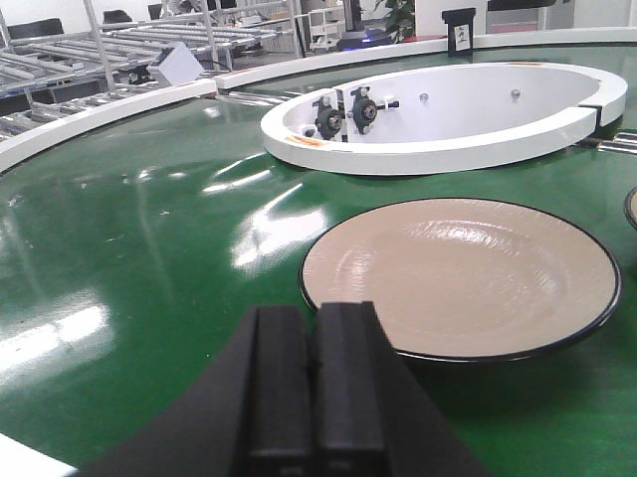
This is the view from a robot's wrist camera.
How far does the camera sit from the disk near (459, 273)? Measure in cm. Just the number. 38.3
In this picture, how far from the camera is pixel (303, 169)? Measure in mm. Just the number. 715
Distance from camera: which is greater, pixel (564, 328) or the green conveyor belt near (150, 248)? green conveyor belt near (150, 248)
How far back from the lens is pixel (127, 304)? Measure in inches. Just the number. 17.5
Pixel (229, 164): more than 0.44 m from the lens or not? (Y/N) Y
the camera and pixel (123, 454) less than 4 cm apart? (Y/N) N
